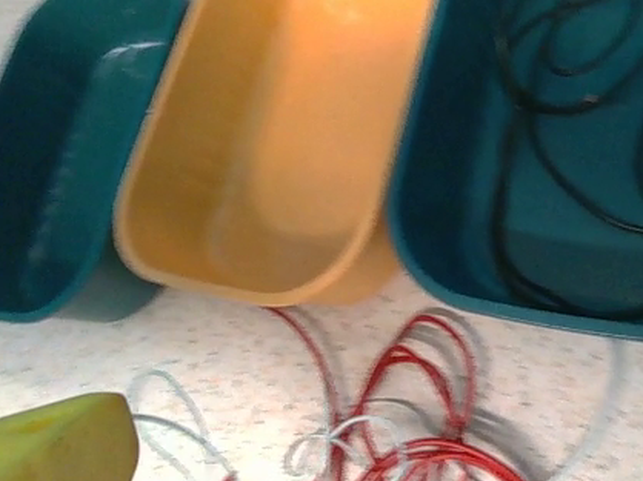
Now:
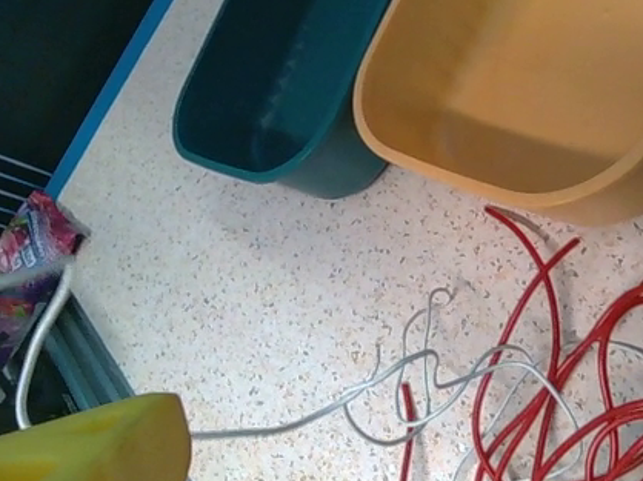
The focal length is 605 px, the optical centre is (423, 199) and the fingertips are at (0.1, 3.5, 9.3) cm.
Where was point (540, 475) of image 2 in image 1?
out of view
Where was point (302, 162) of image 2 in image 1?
[72, 295]
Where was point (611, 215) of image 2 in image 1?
[357, 294]
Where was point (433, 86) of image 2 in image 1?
[196, 201]
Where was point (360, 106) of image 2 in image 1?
[125, 231]
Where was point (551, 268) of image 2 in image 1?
[322, 347]
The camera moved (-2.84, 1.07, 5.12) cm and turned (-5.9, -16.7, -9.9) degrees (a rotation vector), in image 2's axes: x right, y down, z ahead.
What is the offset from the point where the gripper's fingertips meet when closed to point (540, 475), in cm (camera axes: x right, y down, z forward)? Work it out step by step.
In image 1: out of view, so can't triangulate
Estimated depth ≈ 23.6 cm
Right of the camera = (x - centre x) * depth / focal length = (540 - 423) * 23.6 / 605 = 4.6 cm
Down from the camera = (y - centre y) * depth / focal length = (475 - 199) * 23.6 / 605 = 10.8 cm
Offset = (right, down, depth) - fingertips = (4.6, 10.8, 23.6) - (0.1, 3.5, 9.3) = (4.5, 7.3, 14.3) cm
Is that point where the fingertips would close? no
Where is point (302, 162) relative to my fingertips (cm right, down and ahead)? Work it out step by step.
In image 1: (72, 295)
Lens distortion: small, but the shift is too small to rely on once the turn is undone
Estimated depth ≈ 31.1 cm
Right of the camera = (x - centre x) * depth / focal length = (302 - 423) * 31.1 / 605 = -6.2 cm
Down from the camera = (y - centre y) * depth / focal length = (162 - 199) * 31.1 / 605 = -1.9 cm
Offset = (right, down, depth) - fingertips = (-6.2, -1.9, 31.1) - (0.1, 3.5, 9.3) = (-6.3, -5.4, 21.8) cm
Is that point where the fingertips would close? no
